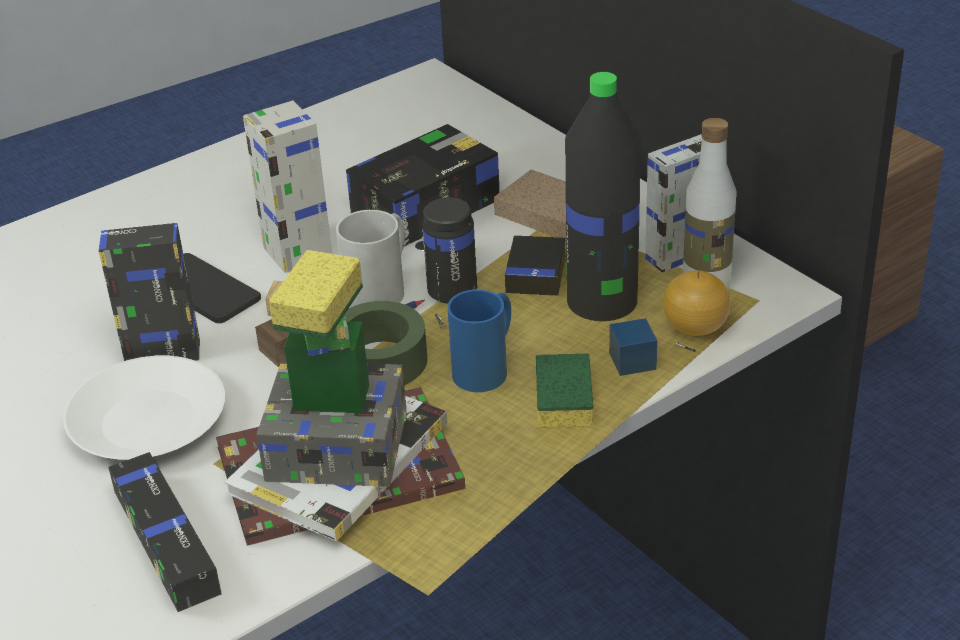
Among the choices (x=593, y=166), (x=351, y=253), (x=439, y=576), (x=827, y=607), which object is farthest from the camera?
(x=827, y=607)

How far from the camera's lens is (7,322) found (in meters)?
1.938

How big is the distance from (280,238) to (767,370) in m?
0.697

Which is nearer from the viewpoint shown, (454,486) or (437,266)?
(454,486)

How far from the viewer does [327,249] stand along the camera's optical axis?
201.3 centimetres

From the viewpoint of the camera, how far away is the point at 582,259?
184.0cm

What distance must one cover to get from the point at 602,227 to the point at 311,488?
18.42 inches

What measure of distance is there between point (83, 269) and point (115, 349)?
191 mm

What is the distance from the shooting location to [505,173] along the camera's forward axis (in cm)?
217.2

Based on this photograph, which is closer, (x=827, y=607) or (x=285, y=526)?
(x=285, y=526)

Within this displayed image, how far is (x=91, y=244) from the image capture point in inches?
81.61

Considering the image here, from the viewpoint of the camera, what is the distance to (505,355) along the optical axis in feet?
5.859

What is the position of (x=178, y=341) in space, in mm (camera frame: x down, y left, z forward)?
(26, 361, 1837)

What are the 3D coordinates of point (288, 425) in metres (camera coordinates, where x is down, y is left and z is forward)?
(0.110, 0.199, 1.598)

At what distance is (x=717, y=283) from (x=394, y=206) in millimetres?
440

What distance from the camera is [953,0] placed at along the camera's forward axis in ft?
13.897

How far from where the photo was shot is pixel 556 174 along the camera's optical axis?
7.100ft
